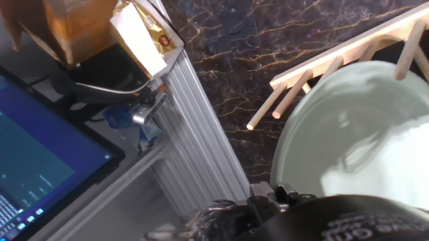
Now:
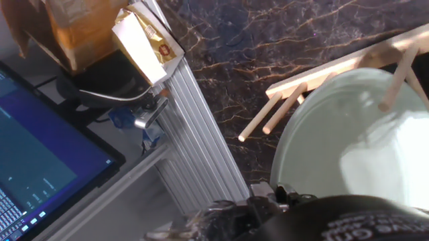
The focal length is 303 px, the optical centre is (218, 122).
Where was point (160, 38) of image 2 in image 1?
[160, 29]
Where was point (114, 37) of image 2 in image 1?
[112, 29]
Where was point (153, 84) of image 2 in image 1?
[152, 76]
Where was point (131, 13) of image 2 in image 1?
[130, 4]
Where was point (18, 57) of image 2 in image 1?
[11, 54]
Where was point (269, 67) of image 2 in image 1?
[274, 54]
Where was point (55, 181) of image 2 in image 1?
[52, 178]
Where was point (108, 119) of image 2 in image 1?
[103, 119]
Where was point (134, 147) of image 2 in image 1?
[130, 147]
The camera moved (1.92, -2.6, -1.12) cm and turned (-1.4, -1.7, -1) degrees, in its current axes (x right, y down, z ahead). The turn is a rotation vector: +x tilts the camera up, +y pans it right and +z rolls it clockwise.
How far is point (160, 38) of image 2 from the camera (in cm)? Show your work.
Same point in image 1: (160, 29)
Lens distortion: small
With the camera's turn undone = (160, 29) rotated by (1.4, 1.7, 1) degrees = (171, 20)
Parallax in y = 20 - 38 = -18 px
Pixels from centre = 20 - 122 = -102 px
Depth = (focal length * move down - pixels from centre * move ahead) / parallax = (303 * (-2.6) - (-102) * (-1.12)) / (-18) = (-787.8 - 114.24) / (-18) = -902.04 / (-18) = 50.1 cm
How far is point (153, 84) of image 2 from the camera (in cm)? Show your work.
Same point in image 1: (152, 76)
Lens distortion: small
With the camera's turn undone = (152, 76) rotated by (1.4, 1.7, 1) degrees = (162, 68)
Parallax in y = 68 - 84 = -16 px
Pixels from centre = 68 - 122 = -54 px
Depth = (focal length * move down - pixels from centre * move ahead) / parallax = (303 * (-2.6) - (-54) * (-1.12)) / (-16) = (-787.8 - 60.48) / (-16) = -848.28 / (-16) = 53.0 cm
